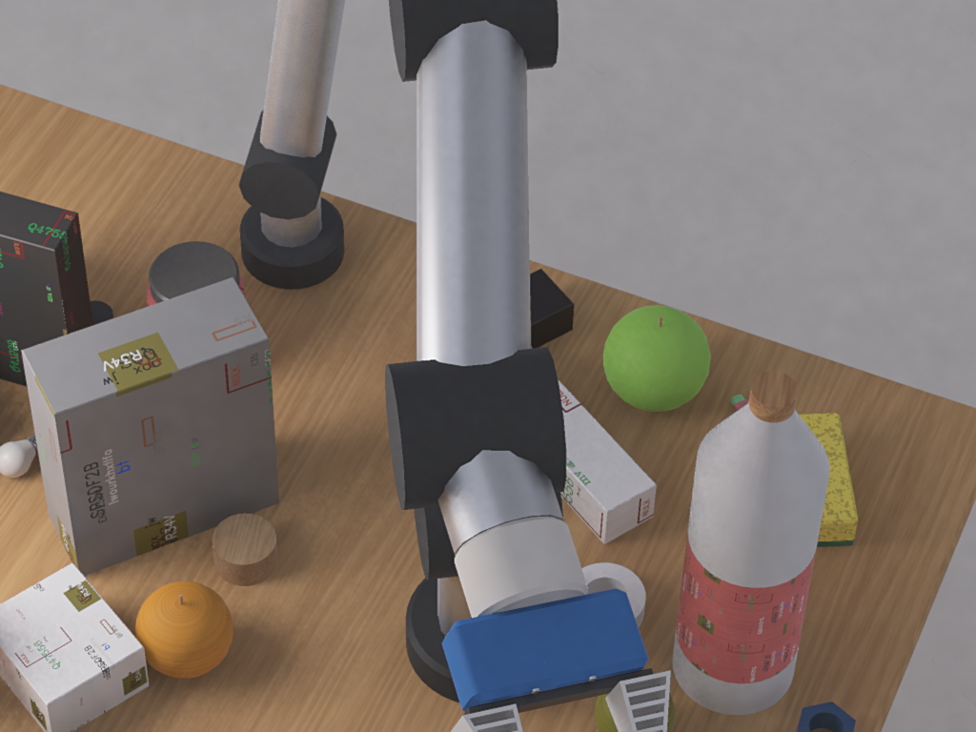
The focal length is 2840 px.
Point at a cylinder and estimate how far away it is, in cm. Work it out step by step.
Position in the image: (245, 549)
Edge pixels: (244, 514), (244, 585)
Span in pixels = 585 - 514 = 71 px
Real span ≈ 5.3 cm
Distance from the camera = focal length · real span / span in pixels = 2840 · 5.3 / 71 = 212.0 cm
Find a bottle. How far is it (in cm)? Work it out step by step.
Position in the image: (750, 552)
Edge pixels: (687, 534), (814, 550)
Span in pixels = √((814 - 687)² + (550 - 534)²) = 128 px
Real span ≈ 8.6 cm
Distance from the camera = focal length · real span / span in pixels = 2840 · 8.6 / 128 = 190.8 cm
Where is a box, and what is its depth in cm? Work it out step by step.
Position in the image: (154, 424)
Edge pixels: (41, 467), (272, 387)
Span in pixels = √((272 - 41)² + (467 - 387)²) = 244 px
Real span ≈ 17.8 cm
Distance from the camera = focal length · real span / span in pixels = 2840 · 17.8 / 244 = 207.2 cm
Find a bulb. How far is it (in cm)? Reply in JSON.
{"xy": [17, 457], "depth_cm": 213.3}
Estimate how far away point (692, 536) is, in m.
1.917
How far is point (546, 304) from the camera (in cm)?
223.0
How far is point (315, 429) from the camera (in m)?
2.187
